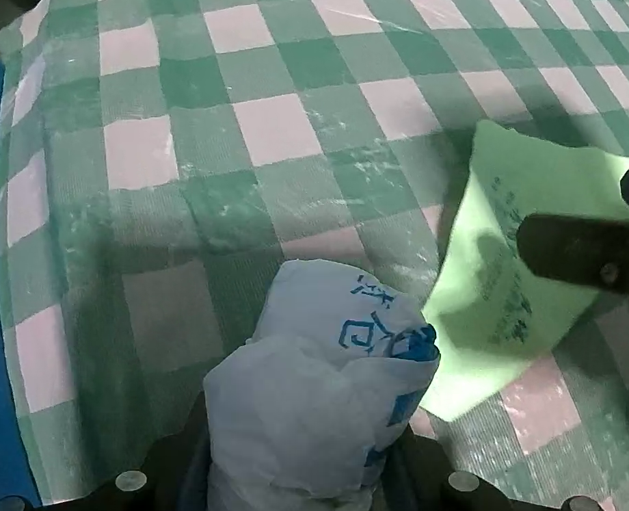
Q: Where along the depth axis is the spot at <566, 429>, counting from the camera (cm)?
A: I'd estimate 13.1 cm.
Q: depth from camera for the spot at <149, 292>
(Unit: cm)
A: I'd estimate 13.3 cm.
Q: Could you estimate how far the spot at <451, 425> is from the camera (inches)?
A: That's 5.2 in.
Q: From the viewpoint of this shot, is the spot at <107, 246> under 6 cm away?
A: No
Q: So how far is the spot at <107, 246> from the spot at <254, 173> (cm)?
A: 6.2 cm
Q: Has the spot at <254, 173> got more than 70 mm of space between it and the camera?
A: Yes
